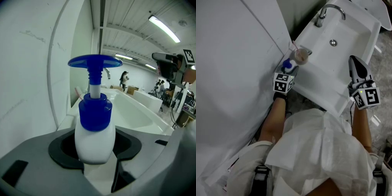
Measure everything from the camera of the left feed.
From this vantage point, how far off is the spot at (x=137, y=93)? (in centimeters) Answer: The depth is 280.8 centimeters.
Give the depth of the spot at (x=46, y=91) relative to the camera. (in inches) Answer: About 3.4 inches from the camera.
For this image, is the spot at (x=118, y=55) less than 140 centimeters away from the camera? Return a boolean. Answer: false
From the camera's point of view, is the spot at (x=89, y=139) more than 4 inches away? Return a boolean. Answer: false
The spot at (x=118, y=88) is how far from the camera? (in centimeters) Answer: The depth is 272.2 centimeters.
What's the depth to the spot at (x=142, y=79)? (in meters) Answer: Roughly 4.775 meters.
